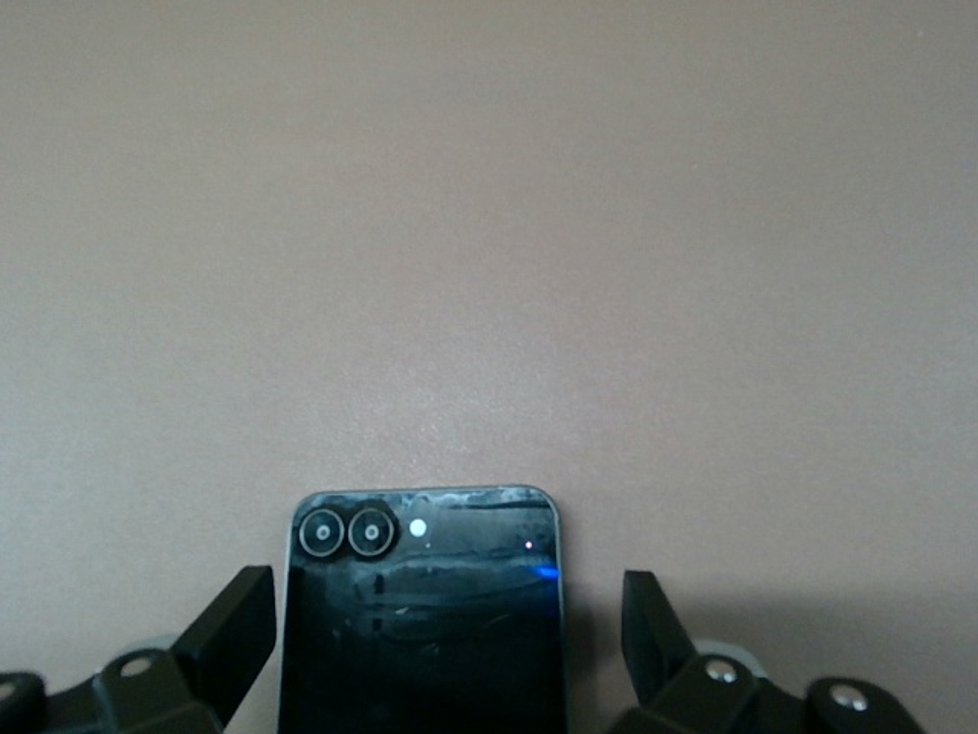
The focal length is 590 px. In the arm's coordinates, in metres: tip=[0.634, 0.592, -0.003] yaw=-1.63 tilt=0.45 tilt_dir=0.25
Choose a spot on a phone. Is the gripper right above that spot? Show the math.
Phone: at (425, 600)
Going straight down, the gripper lands at: (453, 584)
Offset right in the image ≈ -0.004 m
Offset up in the image ≈ -0.002 m
Image right, in the arm's axes = (cos(yaw), sin(yaw)) = (cos(-1.63), sin(-1.63)) = (-0.059, -0.998)
Image up, in the arm's axes = (-sin(yaw), cos(yaw)) = (0.998, -0.059)
Move = offset right × image right + offset up × image up = -0.004 × (-0.059, -0.998) + (-0.002) × (0.998, -0.059) = (-0.002, 0.004) m
Target = tip + move = (0.634, 0.592) + (-0.002, 0.004) = (0.632, 0.596) m
Length of the move = √((-0.002)² + 0.004²) = 0.004 m
Lined up (within 0.02 m)? 0.004 < 0.02, so yes
